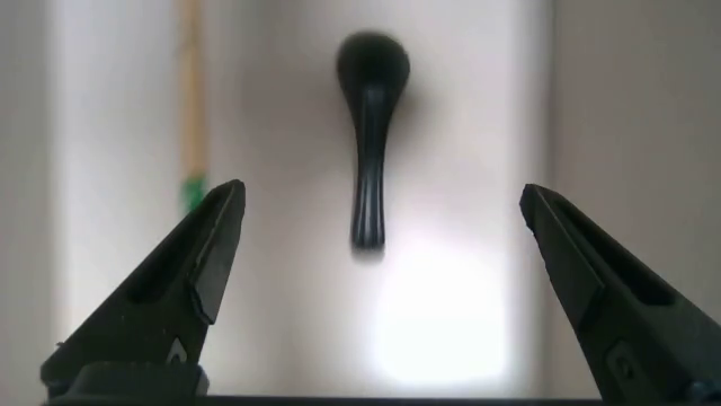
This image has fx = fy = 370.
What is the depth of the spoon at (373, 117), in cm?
23.3
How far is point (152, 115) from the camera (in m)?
0.233
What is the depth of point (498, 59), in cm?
24.0
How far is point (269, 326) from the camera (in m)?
0.244
